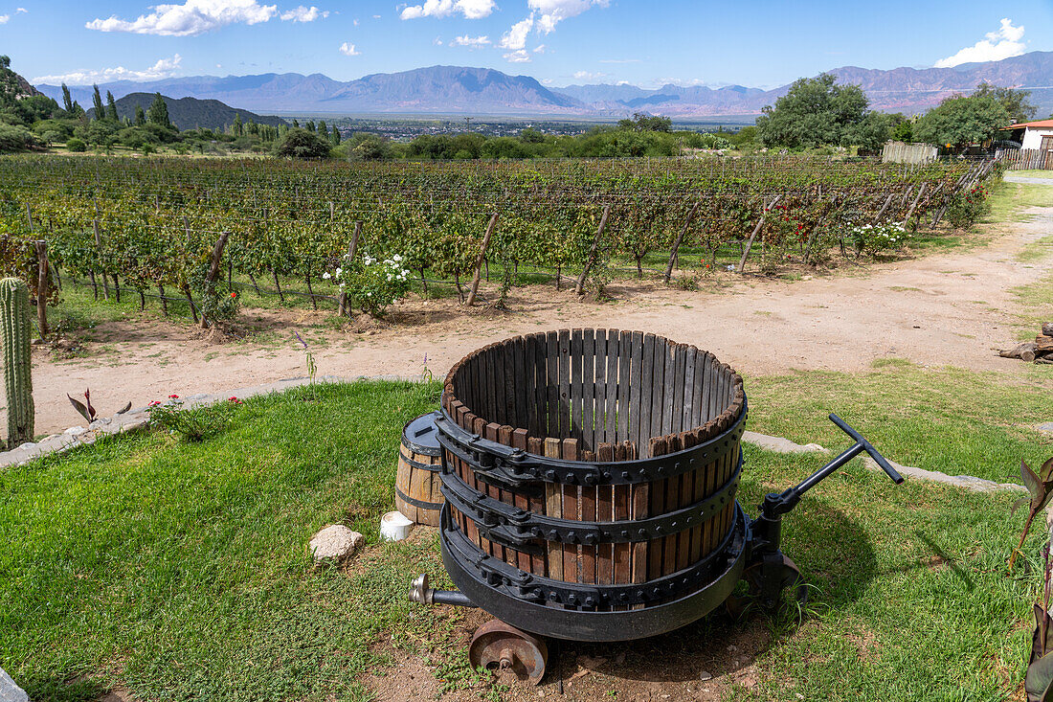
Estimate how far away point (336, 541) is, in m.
4.238
